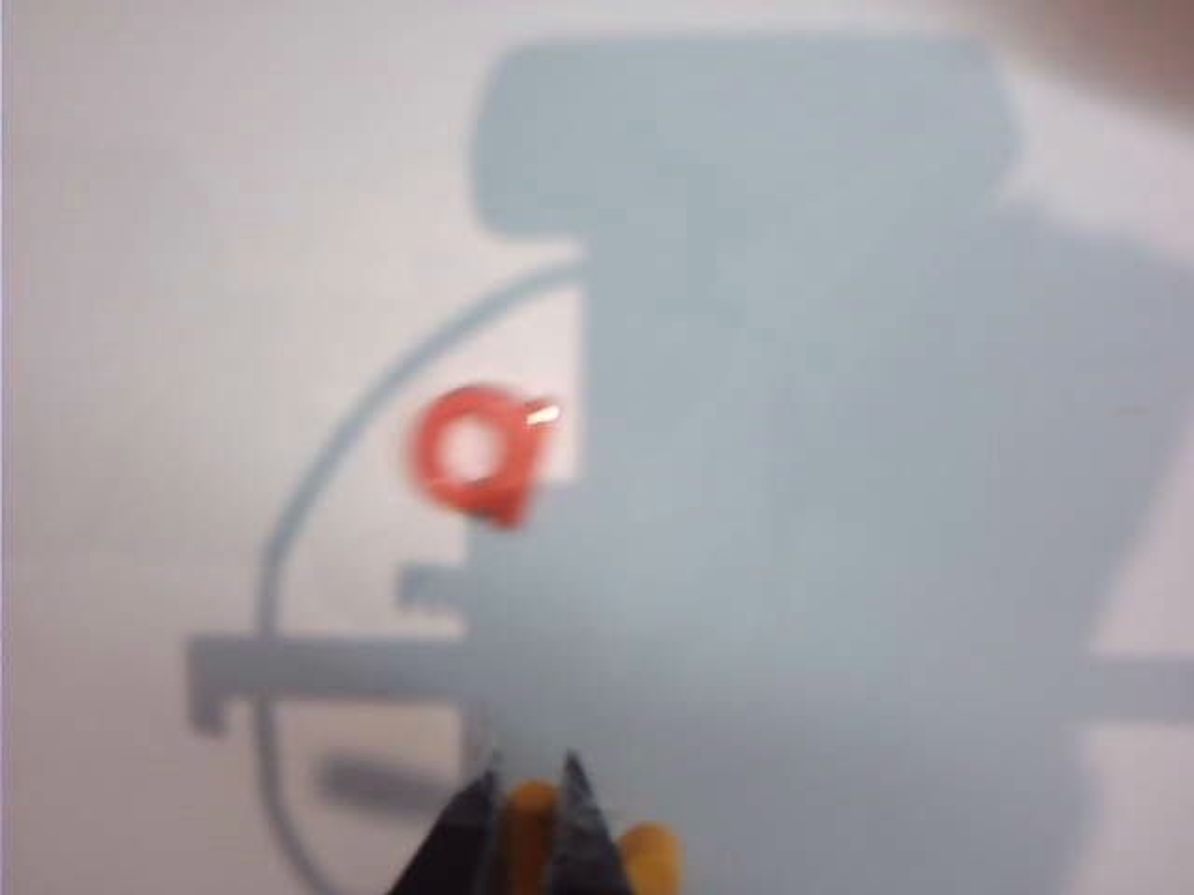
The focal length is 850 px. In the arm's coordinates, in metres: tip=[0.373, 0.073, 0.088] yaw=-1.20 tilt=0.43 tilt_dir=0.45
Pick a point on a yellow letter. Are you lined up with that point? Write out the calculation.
Yellow letter: at (532, 821)
Where the gripper would land: (572, 619)
Error right in the image: about 0.001 m
Error up in the image: about -0.007 m
Image right, in the arm's axes = (cos(yaw), sin(yaw)) = (cos(-1.20), sin(-1.20)) = (0.362, -0.932)
Image up, in the arm's axes = (-sin(yaw), cos(yaw)) = (0.932, 0.362)
Move = error right * image right + error up * image up = 0.001 * (0.362, -0.932) + (-0.007) * (0.932, 0.362) = (-0.006, -0.003) m
Target = tip + move = (0.373, 0.073) + (-0.006, -0.003) = (0.367, 0.070) m
Distance to move = sqrt((-0.006)^2 + (-0.003)^2) = 0.007 m
Lined up (within 0.02 m)? 0.007 < 0.02, so yes
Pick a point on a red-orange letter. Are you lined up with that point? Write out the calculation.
Red-orange letter: at (482, 454)
Where the gripper would land: (572, 619)
Error right in the image: about -0.015 m
Error up in the image: about 0.030 m
Image right, in the arm's axes = (cos(yaw), sin(yaw)) = (cos(-1.20), sin(-1.20)) = (0.362, -0.932)
Image up, in the arm's axes = (-sin(yaw), cos(yaw)) = (0.932, 0.362)
Move = error right * image right + error up * image up = -0.015 * (0.362, -0.932) + 0.030 * (0.932, 0.362) = (0.023, 0.025) m
Target = tip + move = (0.373, 0.073) + (0.023, 0.025) = (0.396, 0.098) m
Distance to move = sqrt(0.023^2 + 0.025^2) = 0.034 m
Lined up (within 0.02 m)? 0.034 >= 0.02, so no
